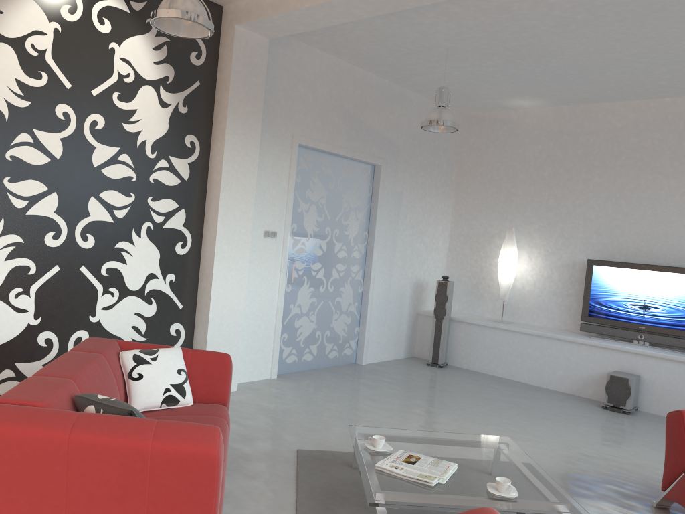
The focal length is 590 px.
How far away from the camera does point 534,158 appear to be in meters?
7.85

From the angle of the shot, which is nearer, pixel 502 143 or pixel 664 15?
pixel 664 15

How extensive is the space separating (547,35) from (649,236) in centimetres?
294

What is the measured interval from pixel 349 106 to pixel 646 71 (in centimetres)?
309

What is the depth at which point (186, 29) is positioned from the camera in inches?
149

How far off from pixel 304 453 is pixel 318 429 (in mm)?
585

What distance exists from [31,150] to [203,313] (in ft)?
6.39

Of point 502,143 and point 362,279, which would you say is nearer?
point 362,279

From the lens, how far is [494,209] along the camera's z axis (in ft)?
26.9

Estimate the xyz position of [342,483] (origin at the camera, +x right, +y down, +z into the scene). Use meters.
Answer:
(0.00, 1.40, 3.67)

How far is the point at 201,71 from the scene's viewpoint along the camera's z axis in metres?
5.23

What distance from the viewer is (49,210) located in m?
4.36

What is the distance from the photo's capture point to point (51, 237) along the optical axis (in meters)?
4.39

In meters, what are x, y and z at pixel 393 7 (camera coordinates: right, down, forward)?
(0.38, -1.89, 4.49)

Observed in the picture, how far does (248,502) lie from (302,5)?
3.63 meters

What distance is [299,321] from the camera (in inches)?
259

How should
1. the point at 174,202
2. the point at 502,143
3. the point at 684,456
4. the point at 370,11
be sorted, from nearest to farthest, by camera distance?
1. the point at 684,456
2. the point at 370,11
3. the point at 174,202
4. the point at 502,143

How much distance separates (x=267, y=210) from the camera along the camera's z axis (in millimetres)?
5954

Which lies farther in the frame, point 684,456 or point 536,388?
point 536,388

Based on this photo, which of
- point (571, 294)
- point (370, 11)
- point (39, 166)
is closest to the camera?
point (39, 166)

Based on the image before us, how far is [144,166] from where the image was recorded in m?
4.90

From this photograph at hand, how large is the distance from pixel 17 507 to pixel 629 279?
21.2ft

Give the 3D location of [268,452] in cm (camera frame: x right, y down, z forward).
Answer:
(-51, 135, 411)
